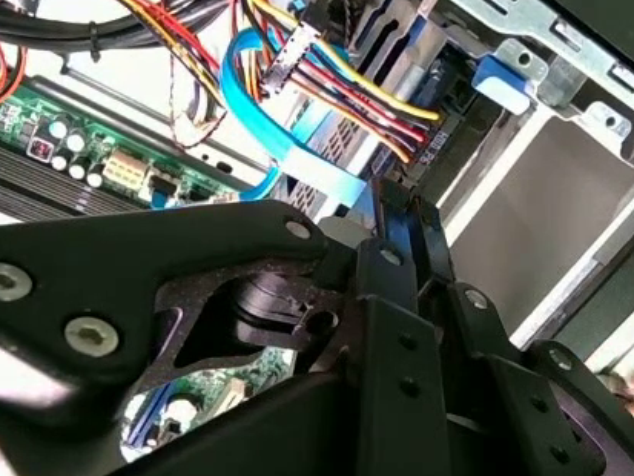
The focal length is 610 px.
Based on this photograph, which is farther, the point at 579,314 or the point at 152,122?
the point at 152,122

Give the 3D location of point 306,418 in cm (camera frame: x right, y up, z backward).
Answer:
(-0.1, -2.4, -8.1)

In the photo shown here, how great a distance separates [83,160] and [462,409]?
0.268 metres

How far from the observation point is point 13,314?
68 millimetres

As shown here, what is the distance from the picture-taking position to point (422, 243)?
142 mm

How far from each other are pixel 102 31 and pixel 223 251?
19.3cm

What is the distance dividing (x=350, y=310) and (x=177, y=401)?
13.05 inches

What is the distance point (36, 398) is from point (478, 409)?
2.58 inches

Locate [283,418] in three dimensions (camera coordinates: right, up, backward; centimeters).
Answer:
(-0.4, -2.4, -7.9)

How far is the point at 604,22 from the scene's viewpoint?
0.494 ft

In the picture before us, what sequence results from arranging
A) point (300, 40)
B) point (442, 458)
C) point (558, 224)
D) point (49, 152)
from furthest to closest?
point (49, 152) > point (558, 224) > point (300, 40) > point (442, 458)

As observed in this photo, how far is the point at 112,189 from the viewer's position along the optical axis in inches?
12.99

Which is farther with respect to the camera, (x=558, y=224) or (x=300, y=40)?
(x=558, y=224)

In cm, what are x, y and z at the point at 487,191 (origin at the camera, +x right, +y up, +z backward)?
(5.5, 1.5, -19.3)

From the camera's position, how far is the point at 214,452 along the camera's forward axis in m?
0.070

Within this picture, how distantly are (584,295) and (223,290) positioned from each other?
0.137m

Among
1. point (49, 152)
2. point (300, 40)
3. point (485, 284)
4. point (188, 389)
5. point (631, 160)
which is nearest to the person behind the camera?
point (300, 40)

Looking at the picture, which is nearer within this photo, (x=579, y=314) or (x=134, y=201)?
(x=579, y=314)

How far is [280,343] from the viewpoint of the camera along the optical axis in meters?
0.112

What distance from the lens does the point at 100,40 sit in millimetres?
255

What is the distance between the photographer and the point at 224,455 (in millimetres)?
70

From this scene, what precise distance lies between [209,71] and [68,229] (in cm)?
17.2

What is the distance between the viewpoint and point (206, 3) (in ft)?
0.809
